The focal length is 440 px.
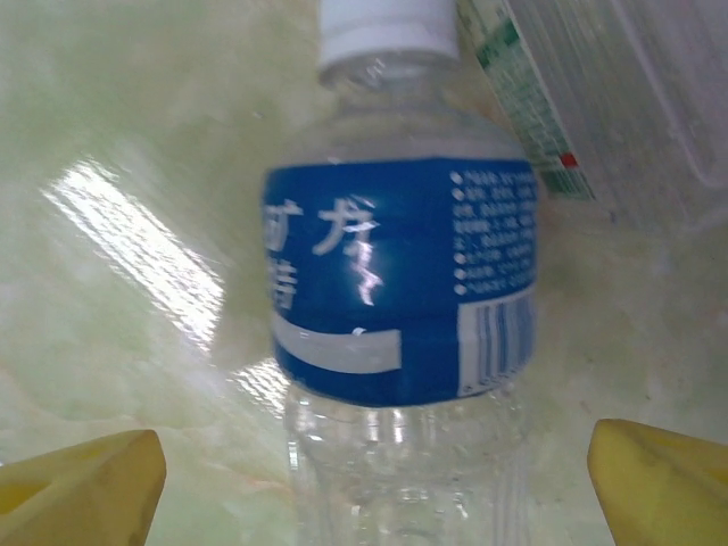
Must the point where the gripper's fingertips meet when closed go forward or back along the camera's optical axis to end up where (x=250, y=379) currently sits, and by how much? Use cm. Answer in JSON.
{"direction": "forward", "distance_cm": 5.5}

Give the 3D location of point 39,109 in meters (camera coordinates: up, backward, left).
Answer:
(0.049, -0.130, 0.098)

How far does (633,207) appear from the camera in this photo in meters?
0.10

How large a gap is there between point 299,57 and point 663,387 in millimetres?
162

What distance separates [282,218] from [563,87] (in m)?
0.06

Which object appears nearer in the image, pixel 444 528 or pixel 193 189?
pixel 193 189

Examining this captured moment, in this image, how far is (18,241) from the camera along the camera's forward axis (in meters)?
0.14

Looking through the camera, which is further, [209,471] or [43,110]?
[209,471]

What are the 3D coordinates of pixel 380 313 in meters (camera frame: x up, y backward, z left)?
(-0.007, -0.080, -0.002)

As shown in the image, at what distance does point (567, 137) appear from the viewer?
0.323ft

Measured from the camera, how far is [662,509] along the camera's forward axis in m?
0.07

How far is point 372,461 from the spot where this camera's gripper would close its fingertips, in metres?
0.07

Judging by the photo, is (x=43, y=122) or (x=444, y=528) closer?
(x=43, y=122)

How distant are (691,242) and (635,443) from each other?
9.6 centimetres

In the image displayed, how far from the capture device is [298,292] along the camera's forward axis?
86 millimetres

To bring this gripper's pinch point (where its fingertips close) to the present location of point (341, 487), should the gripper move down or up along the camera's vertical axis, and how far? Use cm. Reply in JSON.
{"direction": "down", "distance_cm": 3.9}

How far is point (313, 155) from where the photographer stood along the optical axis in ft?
0.28

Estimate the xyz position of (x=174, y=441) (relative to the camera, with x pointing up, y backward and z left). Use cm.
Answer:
(-5.8, -15.2, 6.6)

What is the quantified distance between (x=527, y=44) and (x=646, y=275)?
9.2 cm

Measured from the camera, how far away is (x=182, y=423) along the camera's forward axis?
15.0 centimetres

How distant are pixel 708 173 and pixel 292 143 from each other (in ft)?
0.34

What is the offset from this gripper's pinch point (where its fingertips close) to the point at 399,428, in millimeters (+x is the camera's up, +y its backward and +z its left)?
(-16, -58, -9)

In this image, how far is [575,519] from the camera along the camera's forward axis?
16.1 centimetres

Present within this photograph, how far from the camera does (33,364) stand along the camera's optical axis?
145 millimetres

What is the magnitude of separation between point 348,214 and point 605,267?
0.342 feet
